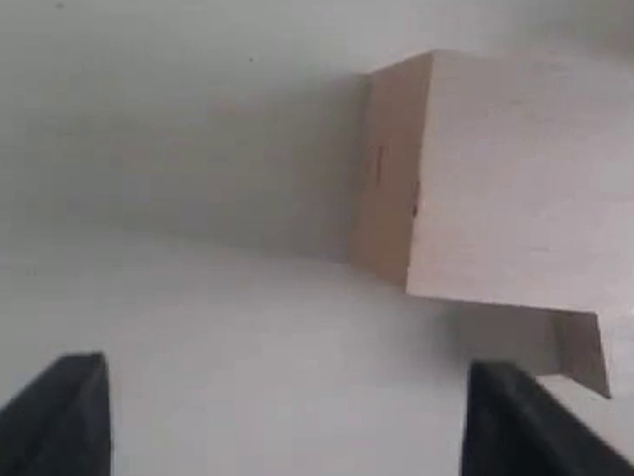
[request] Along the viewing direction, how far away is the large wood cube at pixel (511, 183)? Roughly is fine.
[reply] I'd estimate 0.28 metres.
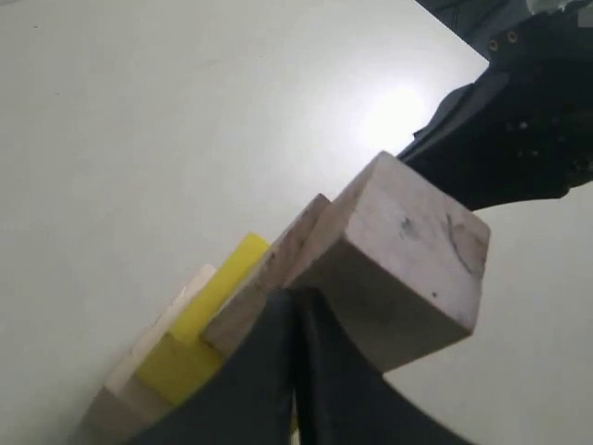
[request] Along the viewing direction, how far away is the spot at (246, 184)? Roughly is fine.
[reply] I'd estimate 0.39 metres.
